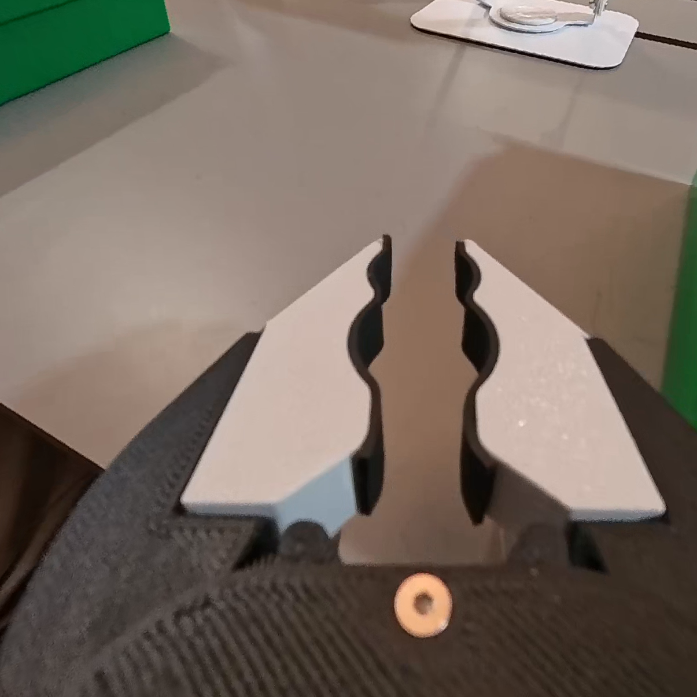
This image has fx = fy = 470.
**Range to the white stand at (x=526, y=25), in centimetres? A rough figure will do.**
42 centimetres

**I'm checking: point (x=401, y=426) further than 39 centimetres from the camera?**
no

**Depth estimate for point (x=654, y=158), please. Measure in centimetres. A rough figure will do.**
29 centimetres

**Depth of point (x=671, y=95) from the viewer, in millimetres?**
341 millimetres

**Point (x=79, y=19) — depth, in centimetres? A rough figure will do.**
40 centimetres

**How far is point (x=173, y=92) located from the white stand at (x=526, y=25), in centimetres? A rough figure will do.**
35 centimetres

